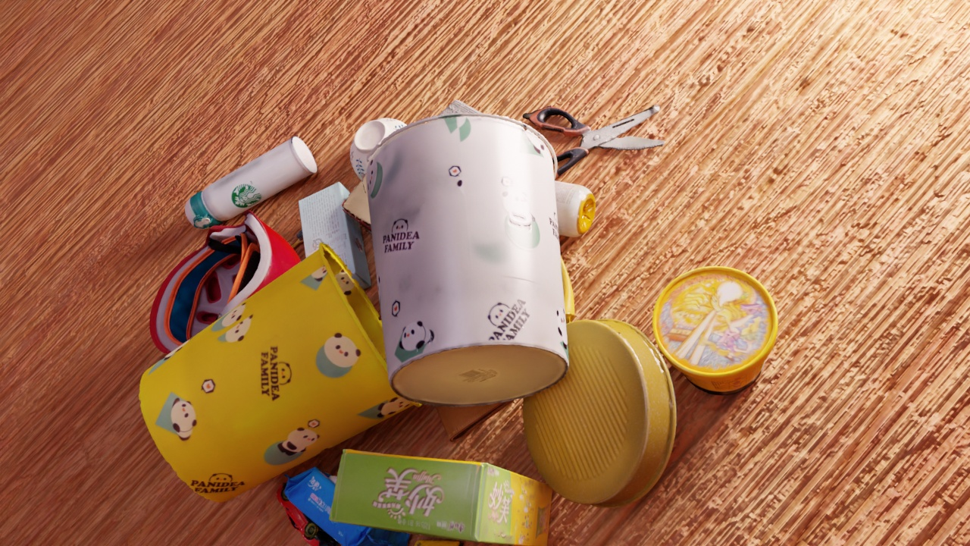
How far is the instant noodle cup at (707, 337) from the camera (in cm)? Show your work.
Edge pixels: (716, 266), (717, 393)
Physical span across the line of sight: about 13.3 cm
Span in pixels = sqrt((717 - 716)^2 + (393 - 266)^2) = 127 px
Focal length: about 700 px
Depth = focal length * physical span / span in pixels = 700 * 13.3 / 127 = 73.3 cm
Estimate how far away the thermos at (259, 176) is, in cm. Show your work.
Edge pixels: (186, 218), (310, 150)
Physical span across the line of sight: about 23.3 cm
Span in pixels = sqrt((310 - 186)^2 + (218 - 150)^2) = 141 px
Depth = focal length * physical span / span in pixels = 700 * 23.3 / 141 = 115.7 cm
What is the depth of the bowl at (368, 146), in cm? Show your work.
Edge pixels: (402, 121), (357, 177)
Physical span across the line of sight: about 11.1 cm
Span in pixels = sqrt((402 - 357)^2 + (177 - 121)^2) = 72 px
Depth = focal length * physical span / span in pixels = 700 * 11.1 / 72 = 107.9 cm
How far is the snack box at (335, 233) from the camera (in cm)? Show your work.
Edge pixels: (341, 183), (361, 286)
Physical span across the line of sight: about 15.7 cm
Span in pixels = sqrt((361 - 341)^2 + (286 - 183)^2) = 105 px
Depth = focal length * physical span / span in pixels = 700 * 15.7 / 105 = 104.7 cm
